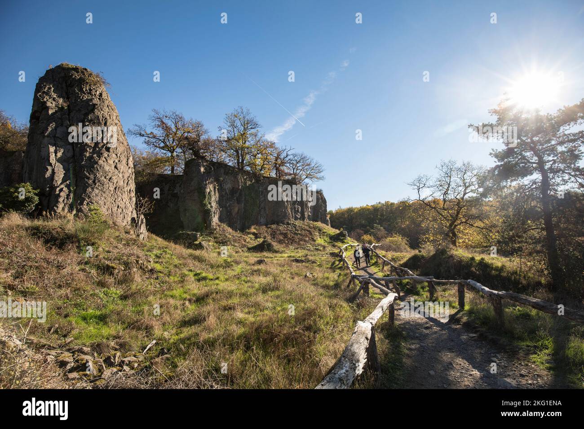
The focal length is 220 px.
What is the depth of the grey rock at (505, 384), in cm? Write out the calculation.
Opposite edges: (497, 384), (517, 385)
Actual span ~ 33.6 cm
Apparent span = sqrt((517 - 497)**2 + (385 - 384)**2) = 20 px
Distance from the camera = focal length * actual span / apparent span = 220 * 33.6 / 20 = 369.6 cm
